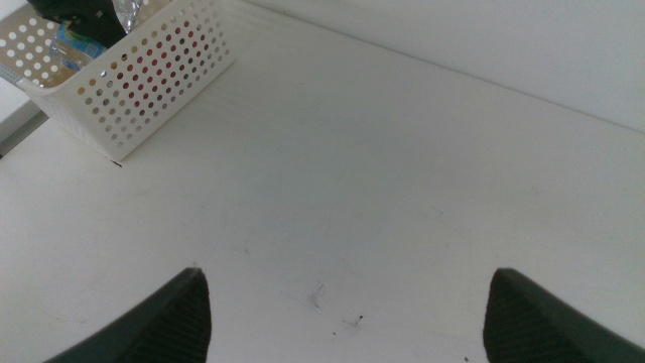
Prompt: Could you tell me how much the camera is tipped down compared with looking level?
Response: 54°

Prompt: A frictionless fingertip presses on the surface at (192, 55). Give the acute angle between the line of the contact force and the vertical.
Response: 85°

